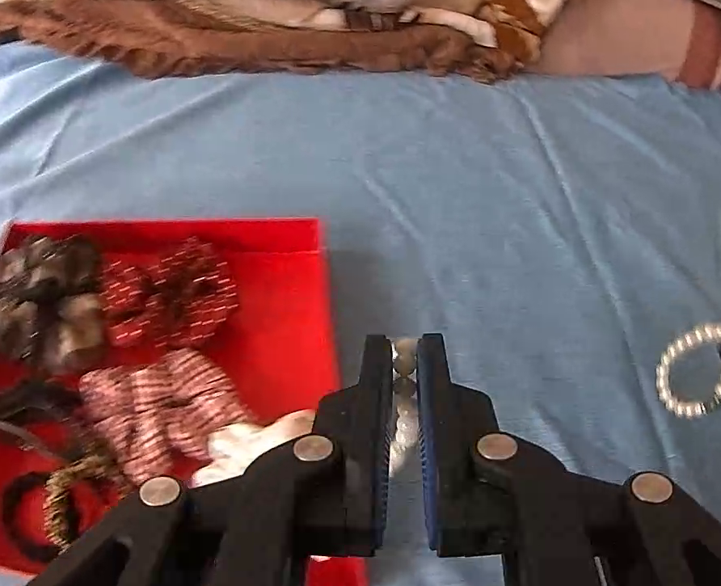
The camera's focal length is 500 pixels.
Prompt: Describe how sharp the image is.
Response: Somewhat soft and blurry.

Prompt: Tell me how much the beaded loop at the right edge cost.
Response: The photo doesn't show what it cost, so I can't tell.

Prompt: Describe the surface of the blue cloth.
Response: It is a plain blue fabric with several creases running across it.

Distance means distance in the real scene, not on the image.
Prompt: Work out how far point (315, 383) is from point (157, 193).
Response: About 8.2 in.

